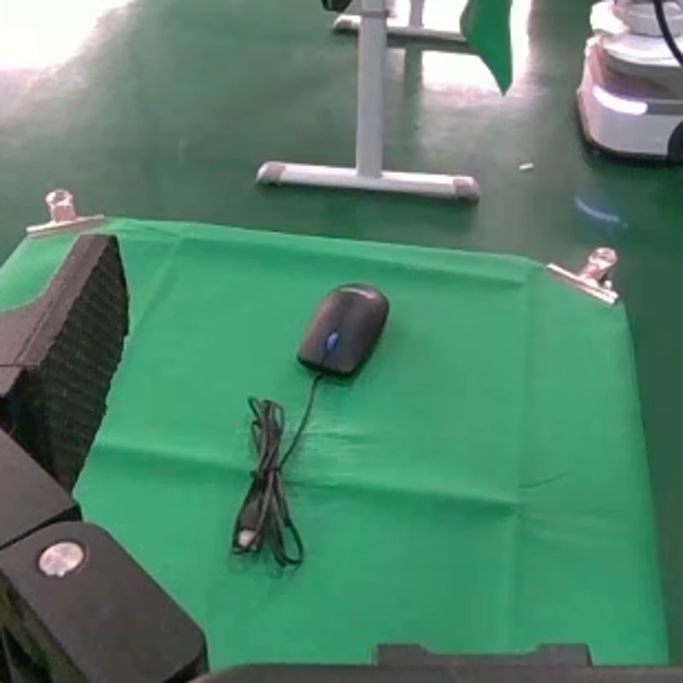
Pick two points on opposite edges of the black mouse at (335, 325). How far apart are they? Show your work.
Actual size ≈ 6.0 cm
Opposite edges: (312, 314), (376, 346)
Size in the image = √((376 − 312)² + (346 − 314)²) = 72 px
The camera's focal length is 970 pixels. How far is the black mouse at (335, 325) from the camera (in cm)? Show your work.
Depth = focal length × actual size ÷ size in the image = 970 × 6.0 ÷ 72 = 80.8 cm
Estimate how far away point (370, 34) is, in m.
2.099
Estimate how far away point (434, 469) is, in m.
0.714
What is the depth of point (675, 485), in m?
1.602
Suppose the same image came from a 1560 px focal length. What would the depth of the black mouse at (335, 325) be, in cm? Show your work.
Depth = focal length × actual size ÷ size in the image = 1560 × 6.0 ÷ 72 = 130.0 cm
